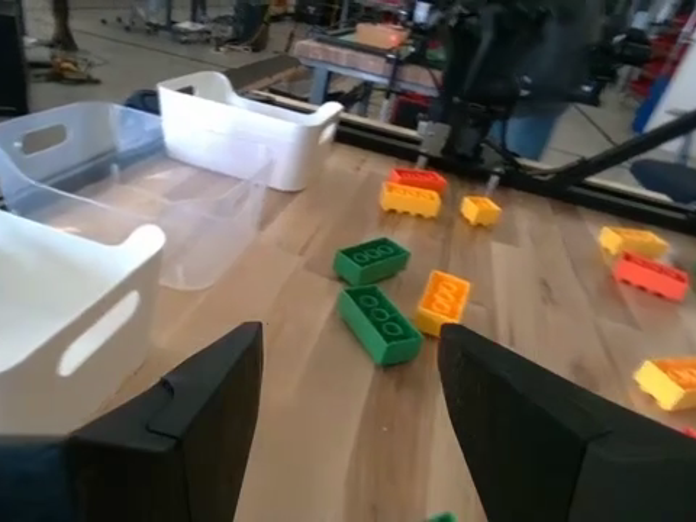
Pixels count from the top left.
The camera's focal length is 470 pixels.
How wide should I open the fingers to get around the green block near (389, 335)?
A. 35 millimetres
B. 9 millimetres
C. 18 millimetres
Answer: A. 35 millimetres
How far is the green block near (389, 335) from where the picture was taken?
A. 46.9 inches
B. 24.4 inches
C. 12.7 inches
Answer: C. 12.7 inches
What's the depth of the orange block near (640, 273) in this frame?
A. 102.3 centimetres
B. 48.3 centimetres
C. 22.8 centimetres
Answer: B. 48.3 centimetres
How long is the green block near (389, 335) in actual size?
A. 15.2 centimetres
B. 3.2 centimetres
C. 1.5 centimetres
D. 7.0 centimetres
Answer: D. 7.0 centimetres
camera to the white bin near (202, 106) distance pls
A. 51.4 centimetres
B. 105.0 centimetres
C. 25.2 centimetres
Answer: A. 51.4 centimetres
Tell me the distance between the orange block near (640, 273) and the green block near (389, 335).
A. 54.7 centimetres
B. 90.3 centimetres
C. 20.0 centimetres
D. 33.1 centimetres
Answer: D. 33.1 centimetres
